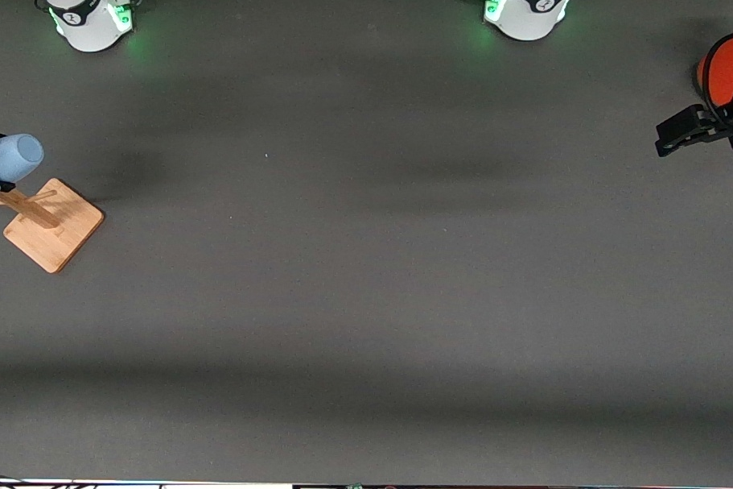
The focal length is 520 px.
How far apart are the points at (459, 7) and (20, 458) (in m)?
1.33
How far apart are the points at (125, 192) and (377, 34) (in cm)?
68.4
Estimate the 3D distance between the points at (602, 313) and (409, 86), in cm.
60.8
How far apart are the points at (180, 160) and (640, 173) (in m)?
0.97
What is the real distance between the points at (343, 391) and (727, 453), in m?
0.67
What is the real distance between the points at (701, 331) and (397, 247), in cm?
57.6
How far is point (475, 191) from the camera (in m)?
1.10
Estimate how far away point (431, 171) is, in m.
1.12
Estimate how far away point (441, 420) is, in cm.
95.3
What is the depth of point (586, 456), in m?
0.92
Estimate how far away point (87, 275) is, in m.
1.07
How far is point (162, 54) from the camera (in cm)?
125.4
